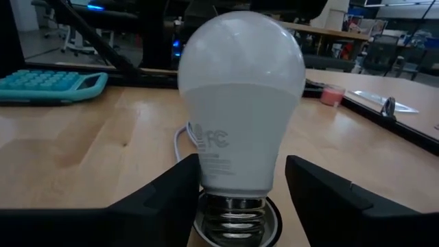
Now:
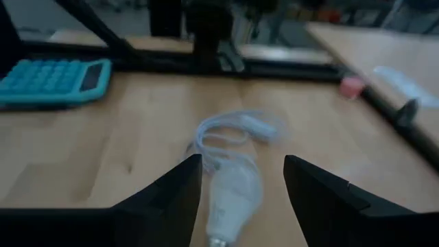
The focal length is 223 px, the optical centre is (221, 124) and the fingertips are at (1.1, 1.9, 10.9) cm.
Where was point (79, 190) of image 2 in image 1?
[71, 157]
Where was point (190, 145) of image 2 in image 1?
[183, 130]
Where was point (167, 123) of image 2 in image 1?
[160, 117]
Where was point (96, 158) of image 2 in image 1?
[89, 136]
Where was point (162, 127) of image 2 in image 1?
[156, 119]
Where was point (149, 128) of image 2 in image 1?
[144, 119]
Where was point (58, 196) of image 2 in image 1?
[46, 161]
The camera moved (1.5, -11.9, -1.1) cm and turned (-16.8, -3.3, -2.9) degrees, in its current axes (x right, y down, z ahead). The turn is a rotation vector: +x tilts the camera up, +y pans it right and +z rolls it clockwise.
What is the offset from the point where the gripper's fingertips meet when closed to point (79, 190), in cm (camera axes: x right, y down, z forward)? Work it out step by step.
Same point in image 1: (71, 157)
Lens distortion: small
Corrected for the turn = (71, 157) rotated by (16.8, 3.3, 2.9) degrees = (89, 84)
Disparity in y = 84 - 190 = -106 px
Pixels from centre = 84 - 124 = -40 px
Depth = (focal length * move down - pixels from centre * move ahead) / disparity = (223 * (-11.9) - (-40) * (-1.1)) / (-106) = (-2653.7 - 44) / (-106) = -2697.7 / (-106) = 25.4 cm
Right of the camera: about -16.4 cm
Down from the camera: about 7.6 cm
From the fingertips = (right, down, depth) - fingertips = (-16.4, 7.6, 25.4) - (1.1, 1.9, 10.9) = (-17.5, 5.7, 14.5) cm
Is that point where the fingertips would close? no
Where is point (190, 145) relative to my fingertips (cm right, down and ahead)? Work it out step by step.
Same point in image 1: (183, 130)
Lens distortion: small
Corrected for the turn = (183, 130) rotated by (16.8, 3.3, 2.9) degrees = (196, 62)
Disparity in y = 62 - 145 = -83 px
Pixels from centre = 62 - 124 = -62 px
Depth = (focal length * move down - pixels from centre * move ahead) / disparity = (223 * (-11.9) - (-62) * (-1.1)) / (-83) = (-2653.7 - 68.2) / (-83) = -2721.9 / (-83) = 32.8 cm
Right of the camera = (x - centre x) * depth / focal length = (190 - 221) * 32.8 / 223 = -4.6 cm
Down from the camera = (y - centre y) * depth / focal length = (145 - 124) * 32.8 / 223 = 3.1 cm
From the fingertips = (right, down, depth) - fingertips = (-4.6, 3.1, 32.8) - (1.1, 1.9, 10.9) = (-5.7, 1.2, 21.9) cm
Is that point where the fingertips would close? no
